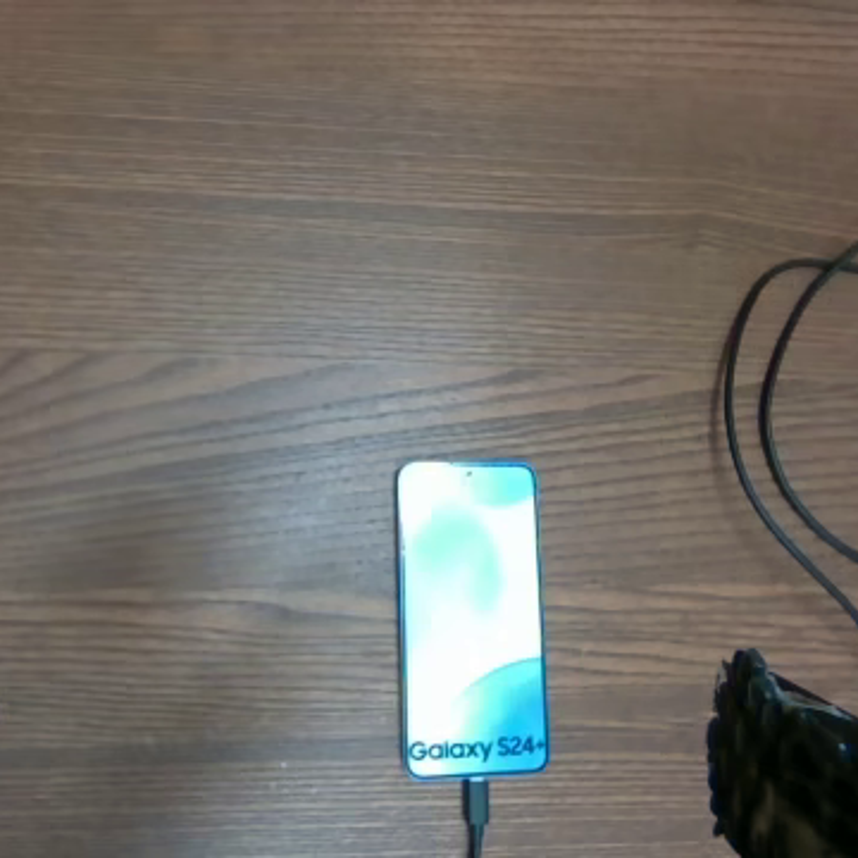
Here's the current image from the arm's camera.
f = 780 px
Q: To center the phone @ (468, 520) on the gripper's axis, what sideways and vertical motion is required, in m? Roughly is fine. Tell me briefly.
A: Go 0.06m right and 0.15m down.
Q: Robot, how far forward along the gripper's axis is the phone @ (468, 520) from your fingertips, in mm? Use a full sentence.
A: Counting only the direction the gripper points, the phone @ (468, 520) is ahead of the jaw tips by 274mm.
